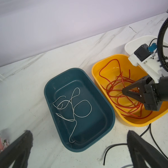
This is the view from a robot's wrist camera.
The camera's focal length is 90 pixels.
[request] depth from camera for the teal tray @ [94, 130]
(Unit: meters) Number only.
[reply] 0.302
[request] Does the teal tray @ [94, 130] lie left or right of the jaws?
[reply] right
